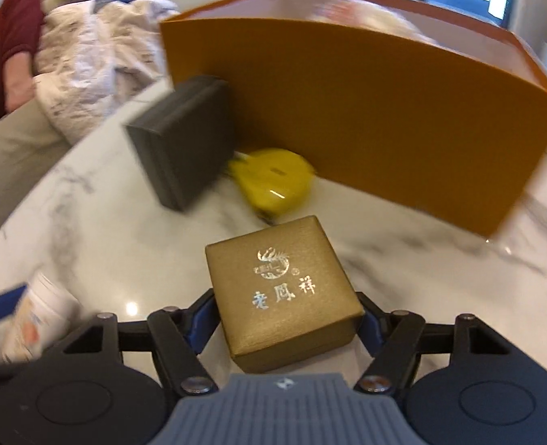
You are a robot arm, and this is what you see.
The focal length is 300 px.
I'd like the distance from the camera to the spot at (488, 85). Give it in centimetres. 11.2
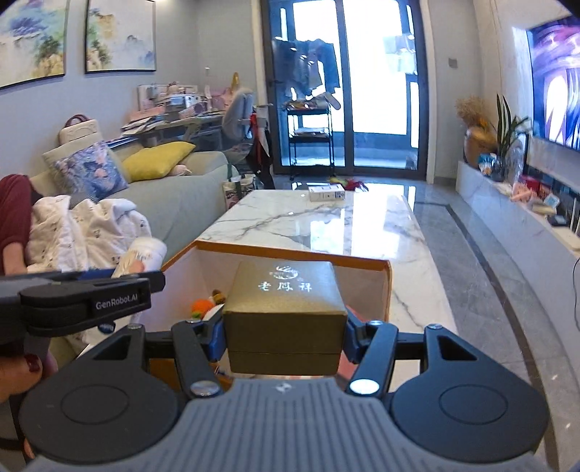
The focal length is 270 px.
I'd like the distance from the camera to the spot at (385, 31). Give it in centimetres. 201.6
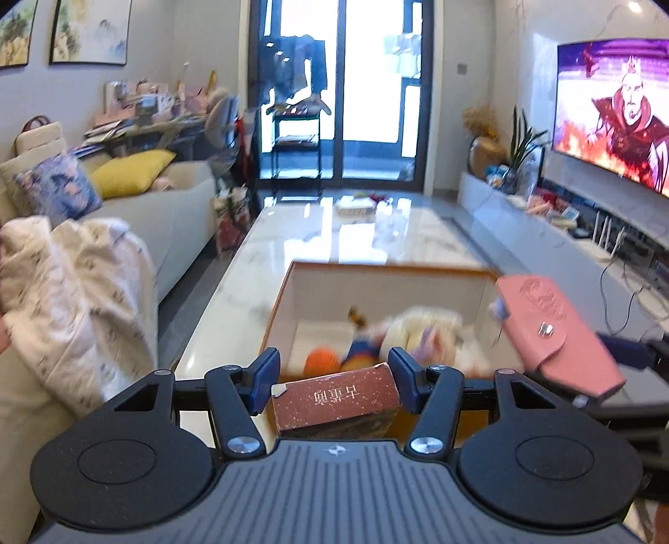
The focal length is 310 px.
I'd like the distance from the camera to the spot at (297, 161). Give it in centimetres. 277.0
